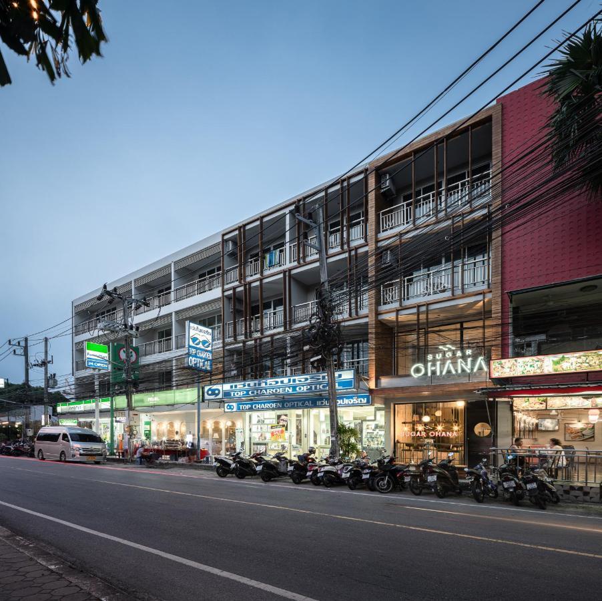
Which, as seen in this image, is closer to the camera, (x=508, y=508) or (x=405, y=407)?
(x=508, y=508)

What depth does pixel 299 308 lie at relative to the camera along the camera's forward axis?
28562 mm

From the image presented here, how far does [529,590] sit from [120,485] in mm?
14084

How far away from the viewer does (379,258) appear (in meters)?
24.2

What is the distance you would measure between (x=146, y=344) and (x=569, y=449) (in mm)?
31482

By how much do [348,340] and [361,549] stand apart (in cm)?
1869

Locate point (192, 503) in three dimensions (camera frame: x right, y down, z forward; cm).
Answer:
(-254, 477, 1273)

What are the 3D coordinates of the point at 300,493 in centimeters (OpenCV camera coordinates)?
(-1, 558, 1571)

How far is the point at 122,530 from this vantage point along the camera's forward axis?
9.31m

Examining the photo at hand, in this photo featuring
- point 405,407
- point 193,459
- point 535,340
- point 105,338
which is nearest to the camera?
point 535,340

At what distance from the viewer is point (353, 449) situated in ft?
72.8

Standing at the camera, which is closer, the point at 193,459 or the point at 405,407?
the point at 405,407

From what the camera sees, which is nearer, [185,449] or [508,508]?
[508,508]

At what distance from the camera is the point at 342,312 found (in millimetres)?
25531

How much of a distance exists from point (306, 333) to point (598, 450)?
41.0 ft

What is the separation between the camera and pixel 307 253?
91.4 ft

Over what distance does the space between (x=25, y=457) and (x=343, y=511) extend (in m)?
31.7

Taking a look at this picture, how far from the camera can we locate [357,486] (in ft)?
57.8

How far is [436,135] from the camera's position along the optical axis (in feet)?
75.4

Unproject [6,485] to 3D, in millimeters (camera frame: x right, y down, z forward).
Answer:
(-9207, 5766, 16953)

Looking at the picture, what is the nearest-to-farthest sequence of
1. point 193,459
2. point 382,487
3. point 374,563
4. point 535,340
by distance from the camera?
1. point 374,563
2. point 382,487
3. point 535,340
4. point 193,459

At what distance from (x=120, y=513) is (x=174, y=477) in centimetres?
1083

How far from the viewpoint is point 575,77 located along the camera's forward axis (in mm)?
15734
